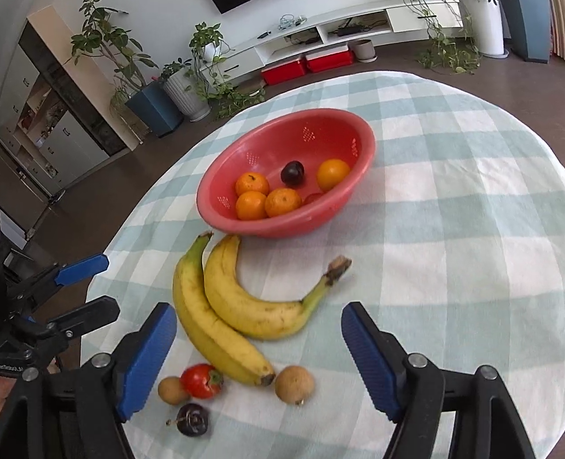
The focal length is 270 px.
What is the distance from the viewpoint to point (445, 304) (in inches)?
6.69

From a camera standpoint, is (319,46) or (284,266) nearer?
(284,266)

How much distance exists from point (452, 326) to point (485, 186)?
0.146 metres

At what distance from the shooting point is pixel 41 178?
11.987 ft

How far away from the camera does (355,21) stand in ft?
5.060

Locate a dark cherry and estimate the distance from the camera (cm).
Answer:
(192, 419), 16.4 cm

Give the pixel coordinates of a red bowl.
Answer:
(301, 229)

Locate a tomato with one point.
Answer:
(201, 380)

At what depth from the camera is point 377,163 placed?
29.2 centimetres

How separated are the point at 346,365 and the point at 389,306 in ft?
0.179

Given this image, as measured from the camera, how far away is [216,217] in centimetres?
24.6

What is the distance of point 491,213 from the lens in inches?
7.59

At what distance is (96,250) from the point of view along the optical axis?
5.465 ft

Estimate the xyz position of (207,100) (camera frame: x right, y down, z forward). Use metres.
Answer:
(-0.653, -1.168, 2.190)

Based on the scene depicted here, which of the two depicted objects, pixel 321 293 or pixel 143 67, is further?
pixel 143 67

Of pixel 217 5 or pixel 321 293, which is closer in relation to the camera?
pixel 321 293

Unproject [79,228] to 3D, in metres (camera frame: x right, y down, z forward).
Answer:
(-1.992, -0.022, 2.146)

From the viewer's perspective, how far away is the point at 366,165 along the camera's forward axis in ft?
0.694

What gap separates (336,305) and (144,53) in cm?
285.5

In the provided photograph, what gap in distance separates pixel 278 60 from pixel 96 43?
5.033 feet
